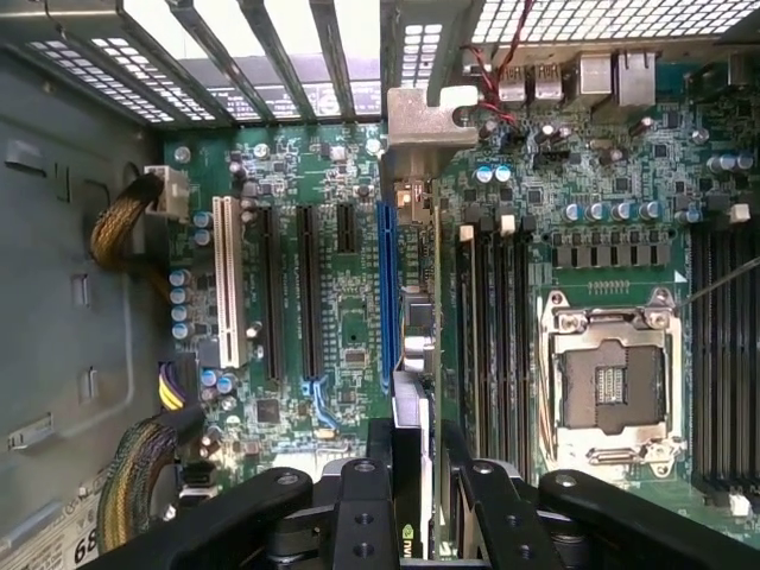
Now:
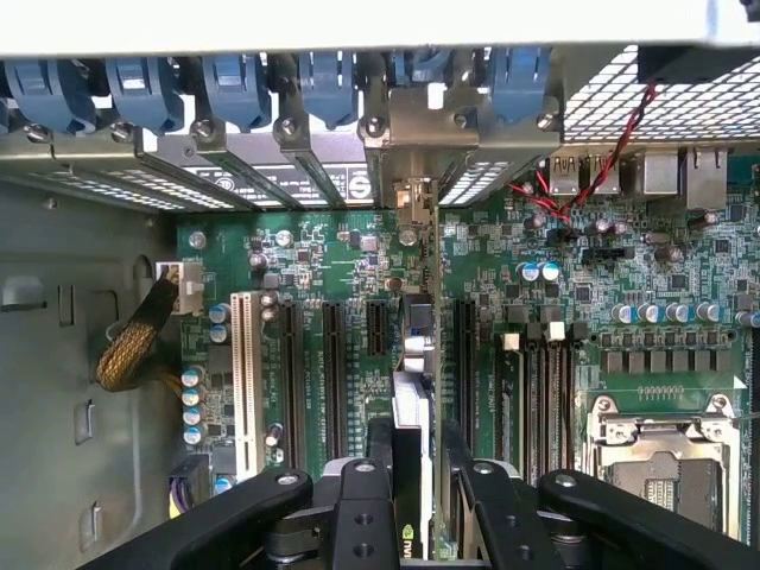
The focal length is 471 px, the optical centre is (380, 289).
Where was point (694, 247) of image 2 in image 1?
[635, 152]
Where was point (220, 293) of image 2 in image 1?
[204, 204]
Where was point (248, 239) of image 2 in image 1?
[229, 152]
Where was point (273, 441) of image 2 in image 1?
[253, 332]
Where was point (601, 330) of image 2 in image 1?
[552, 230]
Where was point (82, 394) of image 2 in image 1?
[78, 267]
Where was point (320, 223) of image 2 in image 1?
[293, 137]
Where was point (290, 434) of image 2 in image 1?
[269, 331]
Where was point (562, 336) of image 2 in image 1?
[512, 228]
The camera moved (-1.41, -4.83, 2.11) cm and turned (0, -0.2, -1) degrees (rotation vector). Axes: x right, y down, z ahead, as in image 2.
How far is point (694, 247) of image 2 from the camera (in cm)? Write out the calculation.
Match in image 1: (635, 152)
Lens distortion: small
Corrected for the turn = (635, 152) rotated by (0, 0.2, 1) degrees = (639, 156)
Parallax in y = 156 − 247 = -91 px
Pixels from centre = 156 − 289 = -133 px
Depth = (focal length × move down − pixels from centre × move ahead) ÷ parallax = (471 × (-4.83) − (-133) × 2.11) ÷ (-91) = (-2274.93 − (-280.63)) ÷ (-91) = -1994.3 ÷ (-91) = 21.9 cm
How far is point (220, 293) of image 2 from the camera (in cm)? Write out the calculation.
Match in image 1: (204, 204)
Lens distortion: small
Corrected for the turn = (204, 204) rotated by (0, 0.2, 1) degrees = (207, 201)
Parallax in y = 201 − 293 = -92 px
Pixels from centre = 201 − 289 = -88 px
Depth = (focal length × move down − pixels from centre × move ahead) ÷ parallax = (471 × (-4.83) − (-88) × 2.11) ÷ (-92) = (-2274.93 − (-185.68)) ÷ (-92) = -2089.25 ÷ (-92) = 22.7 cm
